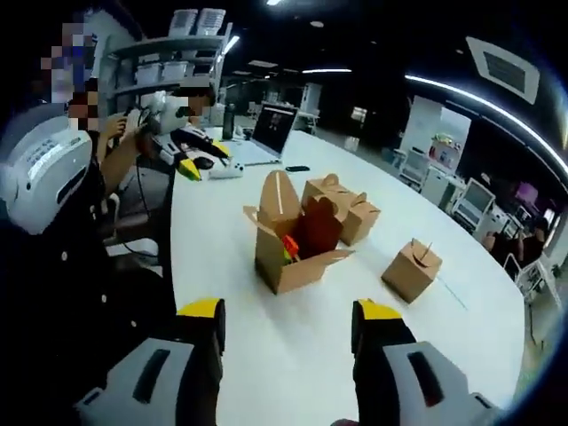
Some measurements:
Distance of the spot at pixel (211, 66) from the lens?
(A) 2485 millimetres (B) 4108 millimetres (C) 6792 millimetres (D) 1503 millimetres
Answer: A
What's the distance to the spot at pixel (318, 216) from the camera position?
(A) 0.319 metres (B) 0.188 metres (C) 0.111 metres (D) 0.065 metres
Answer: A
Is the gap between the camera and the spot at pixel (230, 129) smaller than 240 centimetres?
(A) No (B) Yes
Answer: B
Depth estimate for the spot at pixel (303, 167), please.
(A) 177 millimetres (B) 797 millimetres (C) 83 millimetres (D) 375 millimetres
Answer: B
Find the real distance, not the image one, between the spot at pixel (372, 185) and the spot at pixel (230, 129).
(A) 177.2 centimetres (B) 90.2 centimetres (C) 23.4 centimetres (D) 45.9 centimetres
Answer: B
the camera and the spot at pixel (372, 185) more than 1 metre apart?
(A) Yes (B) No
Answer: B
